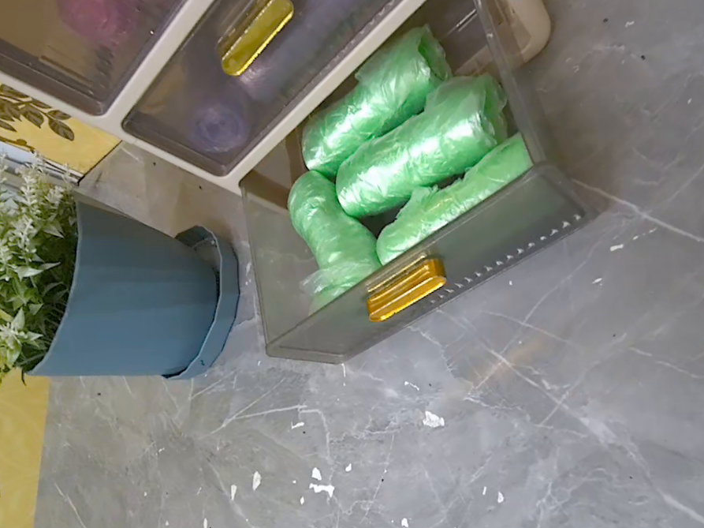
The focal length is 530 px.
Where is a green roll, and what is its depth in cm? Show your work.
Position in the image: (405, 69)
Endpoints: (303, 153), (442, 48)
Span in the image = sqrt((442 - 303)^2 + (153 - 48)^2) = 174 px
Actual span ≈ 10.4 cm
Depth = focal length * actual span / span in the image = 530 * 10.4 / 174 = 31.7 cm
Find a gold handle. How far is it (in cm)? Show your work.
Position in the image: (421, 280)
Endpoints: (368, 312), (443, 267)
Span in the image = sqrt((443 - 368)^2 + (312 - 267)^2) = 87 px
Actual span ≈ 4.7 cm
Depth = focal length * actual span / span in the image = 530 * 4.7 / 87 = 28.6 cm
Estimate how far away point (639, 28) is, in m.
0.28
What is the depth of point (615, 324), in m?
0.26
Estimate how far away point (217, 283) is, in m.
0.47
